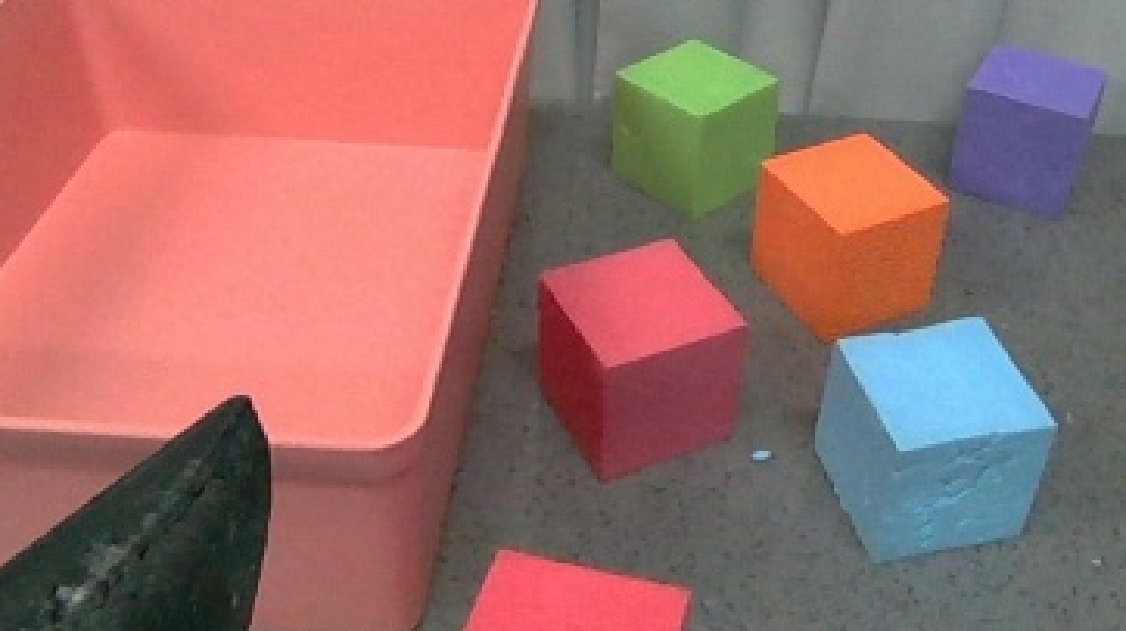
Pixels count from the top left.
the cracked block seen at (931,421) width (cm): 9.1
